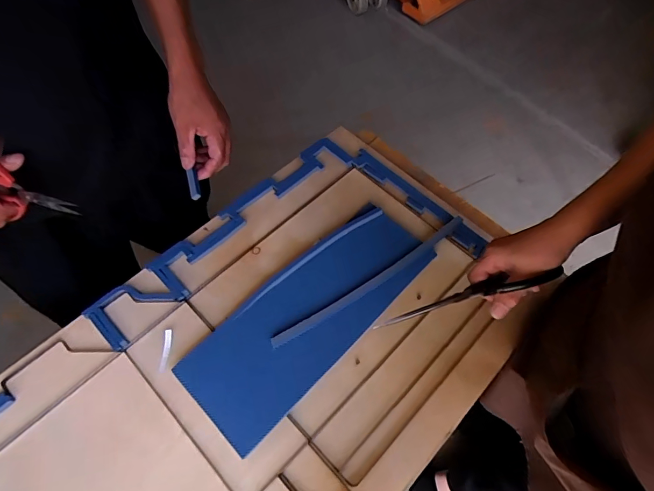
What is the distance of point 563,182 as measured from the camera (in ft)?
5.964

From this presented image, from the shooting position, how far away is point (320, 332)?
1.811 feet

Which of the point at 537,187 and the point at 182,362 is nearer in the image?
the point at 182,362

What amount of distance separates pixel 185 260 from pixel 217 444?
0.871ft

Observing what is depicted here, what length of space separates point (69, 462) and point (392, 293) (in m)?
0.456

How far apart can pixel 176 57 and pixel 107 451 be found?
0.500m

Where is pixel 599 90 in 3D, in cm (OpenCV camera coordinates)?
(135.3, -77.0, 186.1)

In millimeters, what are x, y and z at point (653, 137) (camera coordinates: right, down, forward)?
(325, -108, 368)

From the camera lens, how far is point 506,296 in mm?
417

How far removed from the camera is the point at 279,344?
54.1 cm

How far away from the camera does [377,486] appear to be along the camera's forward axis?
473mm

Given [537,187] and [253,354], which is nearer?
[253,354]

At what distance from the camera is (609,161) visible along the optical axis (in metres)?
1.820

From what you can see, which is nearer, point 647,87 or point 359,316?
point 359,316

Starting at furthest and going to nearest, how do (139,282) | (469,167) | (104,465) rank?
(469,167) > (139,282) > (104,465)

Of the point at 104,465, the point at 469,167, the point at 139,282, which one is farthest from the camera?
the point at 469,167

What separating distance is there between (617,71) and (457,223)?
6.549ft

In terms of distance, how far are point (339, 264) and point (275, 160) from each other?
146.6cm

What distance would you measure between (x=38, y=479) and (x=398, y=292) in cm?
50.1

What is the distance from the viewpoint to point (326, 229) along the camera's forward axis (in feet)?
2.169

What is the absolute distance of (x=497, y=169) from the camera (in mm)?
1783

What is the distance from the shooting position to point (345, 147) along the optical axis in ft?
2.395

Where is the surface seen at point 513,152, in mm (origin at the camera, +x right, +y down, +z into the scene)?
(884, -438, 1806)
